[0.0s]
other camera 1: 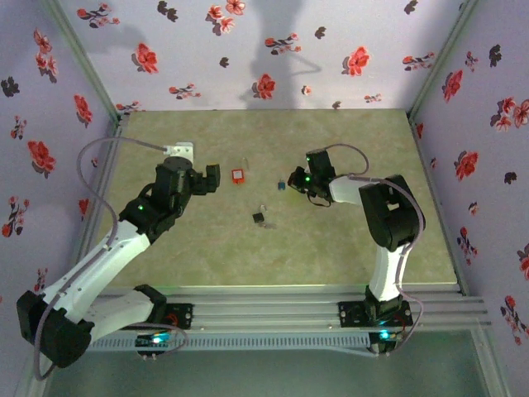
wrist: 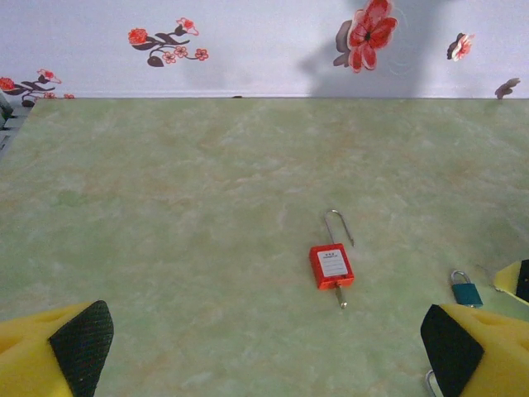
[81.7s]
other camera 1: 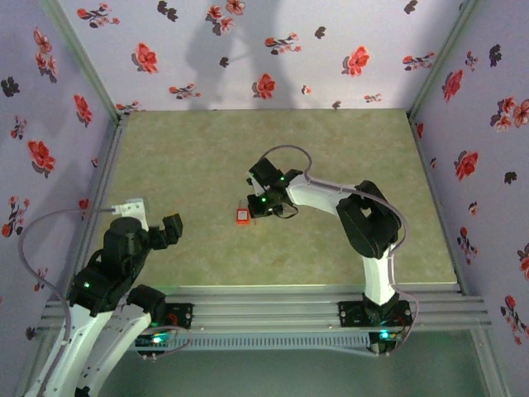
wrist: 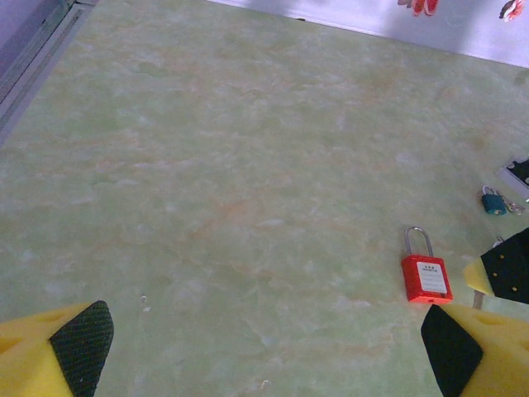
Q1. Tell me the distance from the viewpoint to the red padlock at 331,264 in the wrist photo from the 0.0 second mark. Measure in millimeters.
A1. roughly 360mm

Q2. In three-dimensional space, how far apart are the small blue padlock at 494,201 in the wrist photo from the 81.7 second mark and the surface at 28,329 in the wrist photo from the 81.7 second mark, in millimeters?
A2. roughly 496mm

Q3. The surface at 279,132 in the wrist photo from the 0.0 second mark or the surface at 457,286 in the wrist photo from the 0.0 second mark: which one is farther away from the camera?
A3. the surface at 279,132 in the wrist photo from the 0.0 second mark

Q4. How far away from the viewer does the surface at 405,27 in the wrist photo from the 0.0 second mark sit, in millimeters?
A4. roughly 489mm

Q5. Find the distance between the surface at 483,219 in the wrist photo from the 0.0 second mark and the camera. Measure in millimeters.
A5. roughly 431mm

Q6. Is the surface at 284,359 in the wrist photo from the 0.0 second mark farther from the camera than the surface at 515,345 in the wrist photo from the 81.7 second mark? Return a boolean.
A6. true

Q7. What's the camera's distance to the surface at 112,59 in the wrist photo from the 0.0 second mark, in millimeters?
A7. roughly 502mm

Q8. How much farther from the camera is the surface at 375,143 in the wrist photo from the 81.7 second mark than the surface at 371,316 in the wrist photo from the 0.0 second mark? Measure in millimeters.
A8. 105mm

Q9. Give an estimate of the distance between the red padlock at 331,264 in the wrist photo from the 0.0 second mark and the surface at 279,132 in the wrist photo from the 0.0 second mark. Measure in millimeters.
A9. roughly 243mm

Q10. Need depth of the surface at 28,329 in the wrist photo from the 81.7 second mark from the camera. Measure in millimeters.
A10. roughly 73mm

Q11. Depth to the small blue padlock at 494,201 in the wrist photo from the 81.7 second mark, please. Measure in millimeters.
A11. roughly 419mm

